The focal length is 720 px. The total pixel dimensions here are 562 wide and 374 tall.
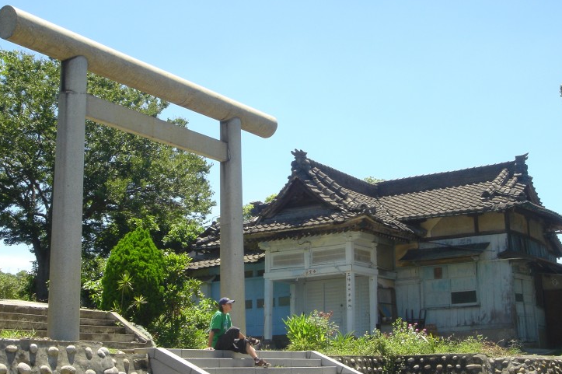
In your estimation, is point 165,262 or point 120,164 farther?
point 120,164

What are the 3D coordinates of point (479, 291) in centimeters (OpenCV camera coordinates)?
(631, 334, 2282)

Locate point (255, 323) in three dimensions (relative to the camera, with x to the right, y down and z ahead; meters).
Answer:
(-0.91, 4.87, 25.47)

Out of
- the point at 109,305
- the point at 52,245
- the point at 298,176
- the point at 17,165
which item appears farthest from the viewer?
the point at 17,165

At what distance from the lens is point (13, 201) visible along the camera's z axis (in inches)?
1281

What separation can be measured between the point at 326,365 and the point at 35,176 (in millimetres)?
21566

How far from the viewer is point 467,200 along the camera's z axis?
23936 millimetres

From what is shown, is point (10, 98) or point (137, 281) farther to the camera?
point (10, 98)

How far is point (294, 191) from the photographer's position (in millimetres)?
23985

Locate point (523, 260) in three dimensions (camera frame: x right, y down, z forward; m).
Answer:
(7.91, 2.41, 23.38)

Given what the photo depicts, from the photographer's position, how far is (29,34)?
433 inches

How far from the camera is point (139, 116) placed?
43.0 ft

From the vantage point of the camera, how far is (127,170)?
33.6 metres

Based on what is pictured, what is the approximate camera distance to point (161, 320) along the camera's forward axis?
17.2 m

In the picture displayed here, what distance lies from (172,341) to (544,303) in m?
14.6

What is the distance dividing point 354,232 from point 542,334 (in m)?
8.08

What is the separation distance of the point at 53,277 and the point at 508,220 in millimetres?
16107

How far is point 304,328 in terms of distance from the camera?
17552 millimetres

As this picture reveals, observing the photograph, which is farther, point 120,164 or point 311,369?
point 120,164

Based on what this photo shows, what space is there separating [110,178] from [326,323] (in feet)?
57.4

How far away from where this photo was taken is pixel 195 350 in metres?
11.7

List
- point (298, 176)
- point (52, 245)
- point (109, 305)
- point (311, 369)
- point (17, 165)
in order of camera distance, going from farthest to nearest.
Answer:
point (17, 165) > point (298, 176) > point (109, 305) > point (311, 369) > point (52, 245)

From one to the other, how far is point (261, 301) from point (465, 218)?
25.1ft
